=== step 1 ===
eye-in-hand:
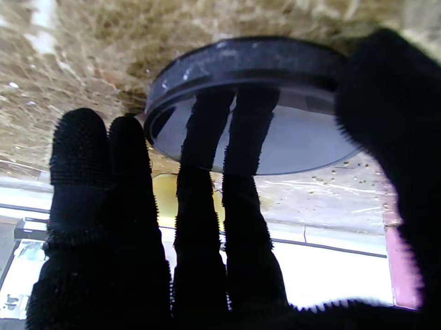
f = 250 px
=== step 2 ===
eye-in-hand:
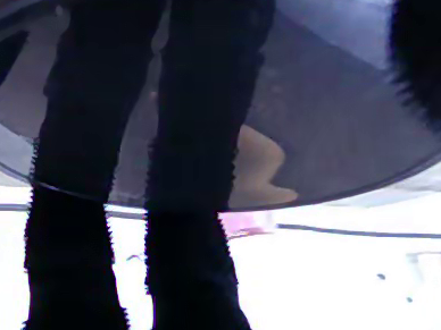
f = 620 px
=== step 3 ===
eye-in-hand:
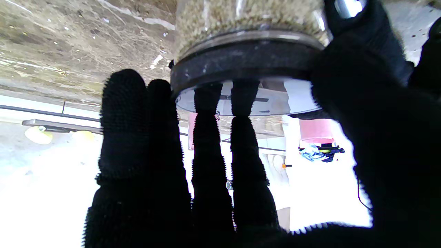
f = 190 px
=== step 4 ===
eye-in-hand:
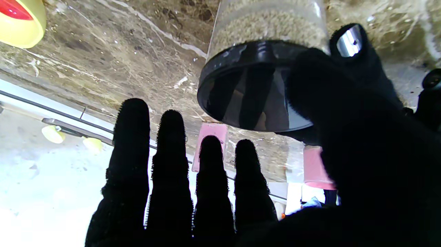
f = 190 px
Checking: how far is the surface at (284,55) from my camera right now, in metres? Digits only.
0.093
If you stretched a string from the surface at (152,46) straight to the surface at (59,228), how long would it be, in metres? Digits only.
0.417
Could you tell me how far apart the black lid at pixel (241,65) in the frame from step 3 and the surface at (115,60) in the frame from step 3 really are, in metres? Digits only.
0.218
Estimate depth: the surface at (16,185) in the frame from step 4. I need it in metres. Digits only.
0.352
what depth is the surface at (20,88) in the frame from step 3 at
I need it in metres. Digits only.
0.336
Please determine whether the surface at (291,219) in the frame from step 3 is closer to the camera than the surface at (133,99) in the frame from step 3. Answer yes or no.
no
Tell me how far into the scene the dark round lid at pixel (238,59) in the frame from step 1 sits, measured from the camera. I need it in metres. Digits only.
0.064
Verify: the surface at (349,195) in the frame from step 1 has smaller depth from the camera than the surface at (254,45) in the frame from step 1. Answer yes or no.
no
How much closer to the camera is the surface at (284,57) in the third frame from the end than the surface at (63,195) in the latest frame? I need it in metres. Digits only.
0.295
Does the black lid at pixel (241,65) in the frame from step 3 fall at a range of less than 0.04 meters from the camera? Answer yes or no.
no
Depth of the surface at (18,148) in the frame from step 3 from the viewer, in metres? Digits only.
0.372
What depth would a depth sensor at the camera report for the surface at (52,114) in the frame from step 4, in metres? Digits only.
0.431
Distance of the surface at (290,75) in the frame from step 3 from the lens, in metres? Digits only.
0.079
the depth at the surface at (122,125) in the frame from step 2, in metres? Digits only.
0.116
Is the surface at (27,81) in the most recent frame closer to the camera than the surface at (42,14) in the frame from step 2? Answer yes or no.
no
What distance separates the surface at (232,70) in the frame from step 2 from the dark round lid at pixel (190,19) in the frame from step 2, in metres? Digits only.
0.016
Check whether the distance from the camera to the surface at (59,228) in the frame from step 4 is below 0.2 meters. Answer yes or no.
no
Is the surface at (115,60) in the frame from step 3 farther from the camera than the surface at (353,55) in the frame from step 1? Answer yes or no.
yes
